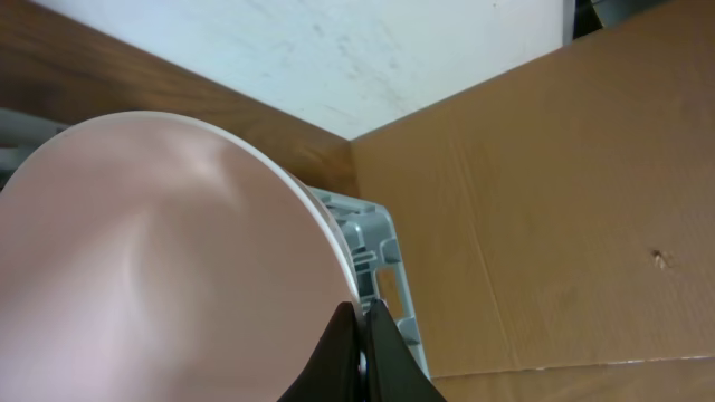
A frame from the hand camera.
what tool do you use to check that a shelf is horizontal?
a spirit level
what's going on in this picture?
a gripper is at the rim of a pale, smooth, rounded bowl-like object, with a plastic crate-like thing and a brown cardboard surface nearby.
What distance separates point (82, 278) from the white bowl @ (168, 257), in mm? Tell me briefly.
About 29 millimeters.
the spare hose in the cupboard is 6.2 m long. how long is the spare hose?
6.2 m
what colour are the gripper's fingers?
they're black.
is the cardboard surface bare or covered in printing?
the part in view is bare.
